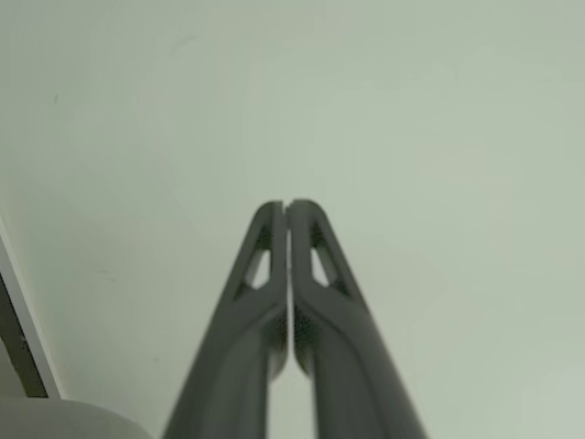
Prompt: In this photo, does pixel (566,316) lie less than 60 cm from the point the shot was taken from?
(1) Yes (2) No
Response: 2

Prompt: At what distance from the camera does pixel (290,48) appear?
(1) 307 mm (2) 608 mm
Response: 2

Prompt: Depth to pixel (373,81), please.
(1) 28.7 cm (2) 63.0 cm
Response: 2

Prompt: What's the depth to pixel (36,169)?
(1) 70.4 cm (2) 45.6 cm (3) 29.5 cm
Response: 1

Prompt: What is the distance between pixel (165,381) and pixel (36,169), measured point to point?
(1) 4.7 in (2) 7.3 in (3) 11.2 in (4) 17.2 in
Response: 4

